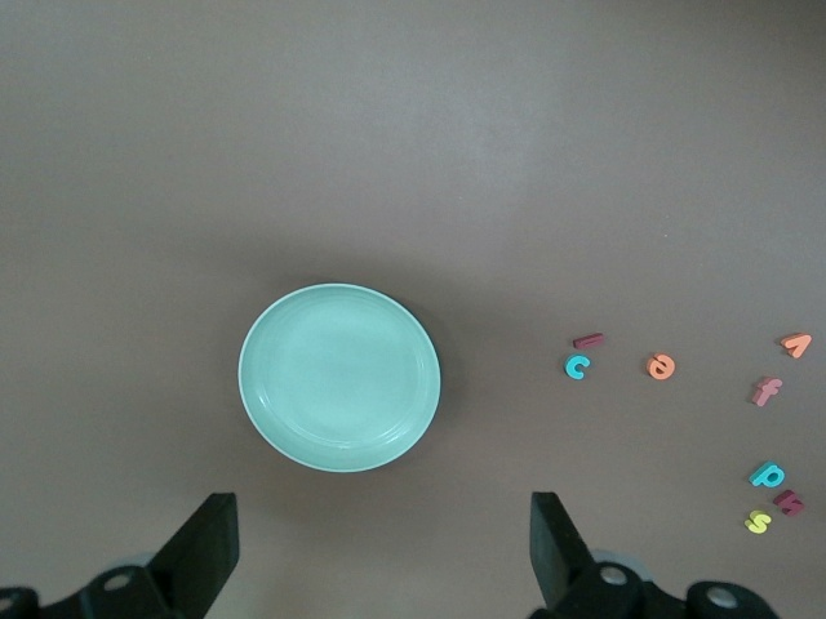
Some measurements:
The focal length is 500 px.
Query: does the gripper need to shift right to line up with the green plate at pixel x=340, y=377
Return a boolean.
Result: False
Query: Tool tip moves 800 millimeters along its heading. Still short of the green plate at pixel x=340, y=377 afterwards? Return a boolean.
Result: False
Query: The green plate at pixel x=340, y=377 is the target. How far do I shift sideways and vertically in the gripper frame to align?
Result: Left: 68 millimeters, down: 31 millimeters
